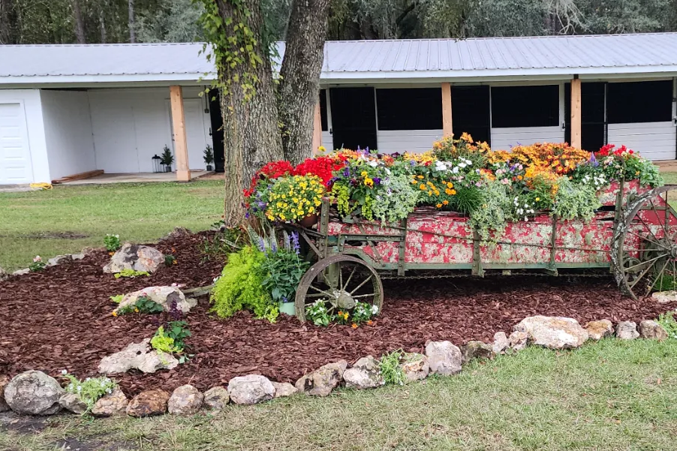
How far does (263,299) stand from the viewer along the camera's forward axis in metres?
5.18

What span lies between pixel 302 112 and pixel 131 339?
2.84 meters

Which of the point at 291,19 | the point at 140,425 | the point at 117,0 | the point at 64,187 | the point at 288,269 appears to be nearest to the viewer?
the point at 140,425

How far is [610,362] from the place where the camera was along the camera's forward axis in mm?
4423

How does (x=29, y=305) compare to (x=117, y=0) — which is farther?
(x=117, y=0)

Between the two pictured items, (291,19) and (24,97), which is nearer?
(291,19)

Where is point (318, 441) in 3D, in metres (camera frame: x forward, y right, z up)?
(3.47, -0.10, -1.05)

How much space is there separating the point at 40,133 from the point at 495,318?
13.9 metres

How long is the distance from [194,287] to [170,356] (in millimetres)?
1684

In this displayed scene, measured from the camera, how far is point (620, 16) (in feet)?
88.1

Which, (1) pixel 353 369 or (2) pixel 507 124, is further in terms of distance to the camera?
(2) pixel 507 124

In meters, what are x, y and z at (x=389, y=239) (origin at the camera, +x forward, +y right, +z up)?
(5.29, 0.38, -0.10)

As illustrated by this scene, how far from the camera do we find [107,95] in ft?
62.5

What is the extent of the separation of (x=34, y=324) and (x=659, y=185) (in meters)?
4.89

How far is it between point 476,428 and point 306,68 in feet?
13.2

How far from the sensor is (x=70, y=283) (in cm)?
629

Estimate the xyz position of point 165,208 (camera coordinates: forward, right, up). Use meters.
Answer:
(12.50, -3.01, 0.30)

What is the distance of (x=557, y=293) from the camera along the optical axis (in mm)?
5803

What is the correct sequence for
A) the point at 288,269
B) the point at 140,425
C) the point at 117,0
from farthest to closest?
the point at 117,0 > the point at 288,269 > the point at 140,425

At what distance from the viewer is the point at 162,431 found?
3627mm

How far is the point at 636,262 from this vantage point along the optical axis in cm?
566

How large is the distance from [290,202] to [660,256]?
287 cm

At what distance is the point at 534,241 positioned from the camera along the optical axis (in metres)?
5.51
